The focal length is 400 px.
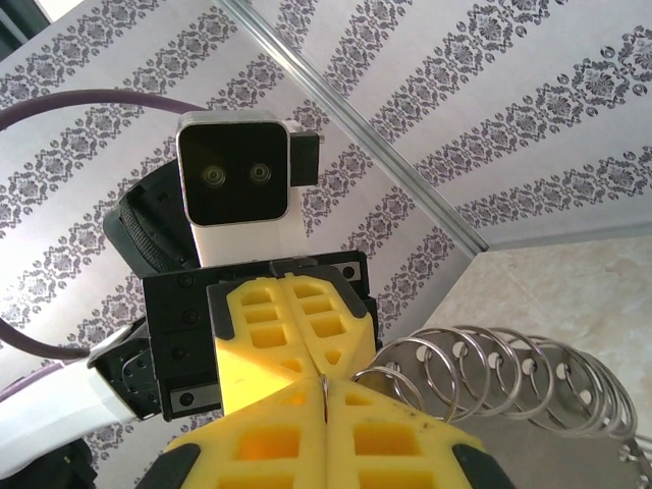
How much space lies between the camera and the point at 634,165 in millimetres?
513

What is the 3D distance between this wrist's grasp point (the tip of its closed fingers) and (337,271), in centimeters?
7.3

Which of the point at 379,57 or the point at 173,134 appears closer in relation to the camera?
the point at 379,57

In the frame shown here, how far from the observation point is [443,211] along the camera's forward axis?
0.904 meters

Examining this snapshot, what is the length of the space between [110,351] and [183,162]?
185 millimetres

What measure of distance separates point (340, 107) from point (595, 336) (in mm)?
635

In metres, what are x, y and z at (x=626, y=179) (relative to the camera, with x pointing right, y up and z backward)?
(0.406, 0.093, -0.537)

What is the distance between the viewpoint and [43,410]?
0.301m

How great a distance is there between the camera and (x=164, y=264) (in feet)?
0.769

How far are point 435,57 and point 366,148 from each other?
0.302 metres

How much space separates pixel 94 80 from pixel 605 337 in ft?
3.050

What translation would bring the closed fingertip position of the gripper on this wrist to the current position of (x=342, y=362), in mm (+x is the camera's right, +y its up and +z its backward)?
(4, 4, -18)

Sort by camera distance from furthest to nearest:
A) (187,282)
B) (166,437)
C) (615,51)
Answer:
(166,437)
(615,51)
(187,282)

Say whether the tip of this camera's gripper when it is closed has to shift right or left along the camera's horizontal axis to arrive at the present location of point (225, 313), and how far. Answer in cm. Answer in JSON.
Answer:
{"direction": "left", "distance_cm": 3.4}

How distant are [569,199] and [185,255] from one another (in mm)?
625

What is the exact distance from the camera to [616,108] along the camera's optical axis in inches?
18.63

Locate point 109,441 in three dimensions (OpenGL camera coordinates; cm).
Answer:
(-40.0, -35.6, -73.2)

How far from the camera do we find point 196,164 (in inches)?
6.00

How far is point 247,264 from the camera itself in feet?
0.561

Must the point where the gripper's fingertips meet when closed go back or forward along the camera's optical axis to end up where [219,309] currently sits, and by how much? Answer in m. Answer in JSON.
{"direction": "forward", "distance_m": 0.041}

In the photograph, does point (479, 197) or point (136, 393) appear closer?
point (136, 393)

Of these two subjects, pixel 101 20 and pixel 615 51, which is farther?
pixel 101 20

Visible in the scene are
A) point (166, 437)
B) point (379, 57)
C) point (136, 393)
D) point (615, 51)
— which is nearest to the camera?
point (136, 393)

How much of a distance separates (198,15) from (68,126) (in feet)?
1.122

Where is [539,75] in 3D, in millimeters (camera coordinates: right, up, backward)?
(273, 222, -509)

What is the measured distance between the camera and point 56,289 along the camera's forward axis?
725 millimetres

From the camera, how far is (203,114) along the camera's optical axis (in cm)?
15.7
